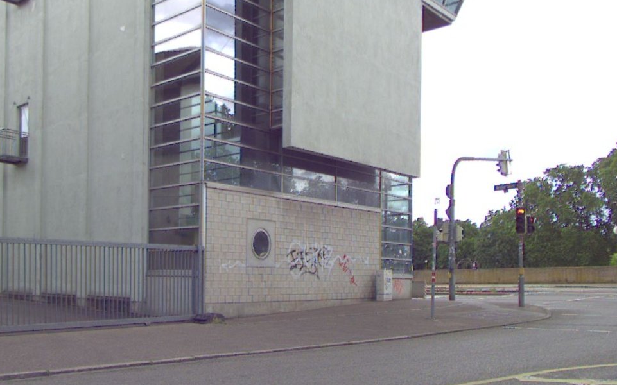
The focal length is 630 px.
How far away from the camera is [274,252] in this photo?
19.9m

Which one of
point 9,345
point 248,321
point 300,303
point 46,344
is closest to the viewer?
point 9,345

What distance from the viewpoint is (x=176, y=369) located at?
8724 mm

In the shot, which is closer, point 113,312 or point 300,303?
point 113,312

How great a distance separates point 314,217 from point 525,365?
503 inches

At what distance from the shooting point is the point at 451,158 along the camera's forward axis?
28.2 meters

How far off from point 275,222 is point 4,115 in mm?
12611

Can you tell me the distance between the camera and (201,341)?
39.3 feet

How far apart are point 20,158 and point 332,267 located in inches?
494

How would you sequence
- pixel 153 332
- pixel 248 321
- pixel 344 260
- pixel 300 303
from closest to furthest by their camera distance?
pixel 153 332 < pixel 248 321 < pixel 300 303 < pixel 344 260

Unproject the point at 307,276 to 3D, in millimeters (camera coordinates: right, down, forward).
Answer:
(-41, 2698, 21277)

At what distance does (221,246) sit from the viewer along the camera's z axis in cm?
1794

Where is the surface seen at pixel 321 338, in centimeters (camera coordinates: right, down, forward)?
(26, 287, 1293)

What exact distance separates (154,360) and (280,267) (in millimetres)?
10669

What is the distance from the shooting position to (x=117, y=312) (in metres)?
17.0

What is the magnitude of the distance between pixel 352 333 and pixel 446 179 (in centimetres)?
1523

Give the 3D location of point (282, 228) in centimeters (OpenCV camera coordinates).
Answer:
(-84, 111, 2032)

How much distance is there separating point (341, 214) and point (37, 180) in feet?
36.6

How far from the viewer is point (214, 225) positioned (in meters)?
17.8

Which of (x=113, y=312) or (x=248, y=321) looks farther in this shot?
(x=113, y=312)

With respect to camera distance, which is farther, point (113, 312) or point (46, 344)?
point (113, 312)

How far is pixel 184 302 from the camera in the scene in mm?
17164

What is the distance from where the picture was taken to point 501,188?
22.4 metres
